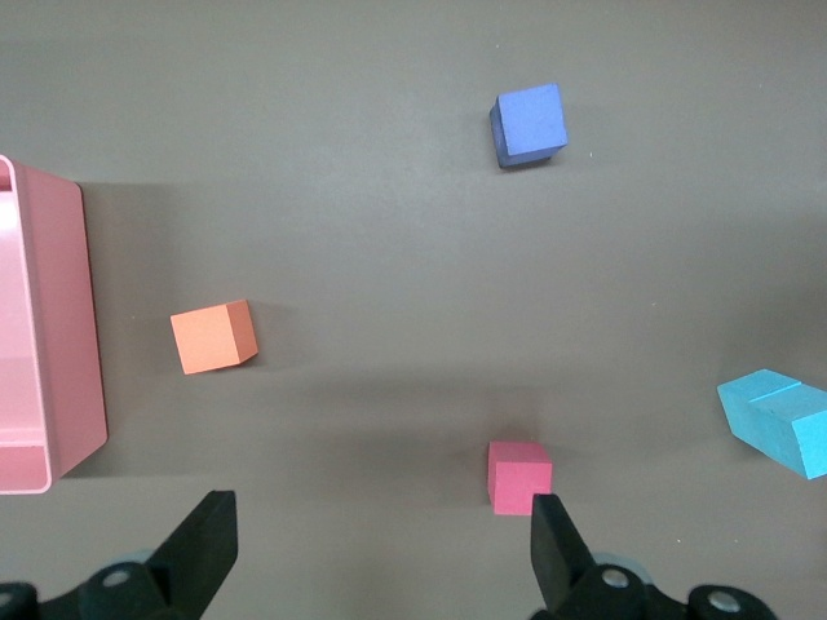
If the arm carries something sideways from the orange block at column 213, row 336 to the red block at column 518, row 465, which direction does it move across the picture, left or right?
right
Ranking the objects by how close they appear to the image's bottom edge, closest first, does the red block at column 518, row 465 rank above the orange block at column 213, row 336?
yes
Would light from a torch held at the resting blue block at column 777, row 413 have to travel right or left across the picture to reach the orange block at column 213, row 336?
left
Suppose a light puff of air blows the red block at column 518, row 465 slightly toward the camera's left. Do the red block at column 518, row 465 and the resting blue block at column 777, row 413 end up closer together or further apart?
further apart
If the photo were rotated 90 degrees clockwise, which would be further left: the orange block at column 213, row 336 or the red block at column 518, row 465?
the red block
